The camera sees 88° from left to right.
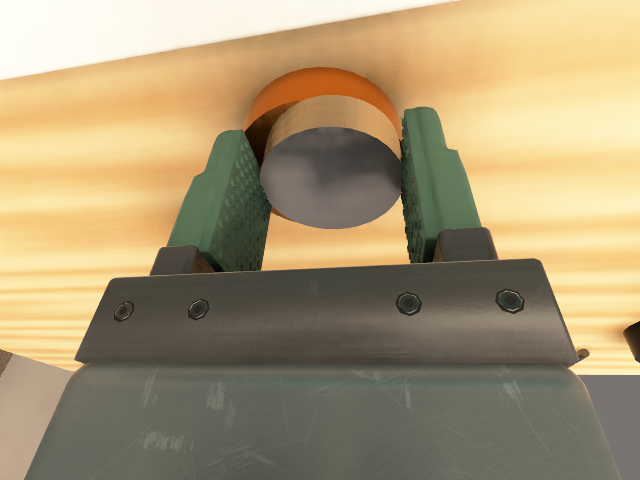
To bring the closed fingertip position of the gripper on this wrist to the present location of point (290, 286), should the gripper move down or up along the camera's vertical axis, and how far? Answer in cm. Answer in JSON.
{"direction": "down", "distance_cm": 4.1}

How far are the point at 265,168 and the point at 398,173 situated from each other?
50mm

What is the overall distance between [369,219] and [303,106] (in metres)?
0.06

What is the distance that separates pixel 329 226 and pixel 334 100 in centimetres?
5.6

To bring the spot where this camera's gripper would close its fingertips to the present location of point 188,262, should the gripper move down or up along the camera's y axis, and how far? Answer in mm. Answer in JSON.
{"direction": "down", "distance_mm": 37}

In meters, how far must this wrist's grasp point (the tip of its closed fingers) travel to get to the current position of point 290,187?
0.02

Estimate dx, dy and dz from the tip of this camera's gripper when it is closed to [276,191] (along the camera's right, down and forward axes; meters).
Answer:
(-0.021, 0.011, 0.006)

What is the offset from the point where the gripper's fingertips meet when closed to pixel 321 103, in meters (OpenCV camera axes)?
(-0.003, -0.017, -0.013)

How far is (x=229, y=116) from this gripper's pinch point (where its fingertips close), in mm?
57

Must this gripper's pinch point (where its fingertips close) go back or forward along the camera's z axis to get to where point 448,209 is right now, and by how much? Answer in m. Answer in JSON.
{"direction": "back", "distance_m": 0.047}

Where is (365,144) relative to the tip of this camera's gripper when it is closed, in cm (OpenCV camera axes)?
(1.2, -0.2, -1.5)

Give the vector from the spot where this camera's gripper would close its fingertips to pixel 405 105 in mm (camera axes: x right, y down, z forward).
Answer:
(34, -28, 15)

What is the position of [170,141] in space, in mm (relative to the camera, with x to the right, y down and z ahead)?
(-75, -49, 165)

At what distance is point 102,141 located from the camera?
167 mm

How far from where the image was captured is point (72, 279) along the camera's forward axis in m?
0.30

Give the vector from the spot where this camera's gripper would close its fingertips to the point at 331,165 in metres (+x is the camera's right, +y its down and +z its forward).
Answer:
(0.001, 0.003, -0.007)

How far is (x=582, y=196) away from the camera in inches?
7.24

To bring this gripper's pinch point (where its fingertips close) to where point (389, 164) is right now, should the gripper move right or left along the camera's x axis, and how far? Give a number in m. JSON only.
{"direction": "right", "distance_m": 0.022}

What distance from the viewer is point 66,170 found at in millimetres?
186

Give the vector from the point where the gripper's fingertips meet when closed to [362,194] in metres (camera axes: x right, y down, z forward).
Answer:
(0.014, 0.012, 0.005)
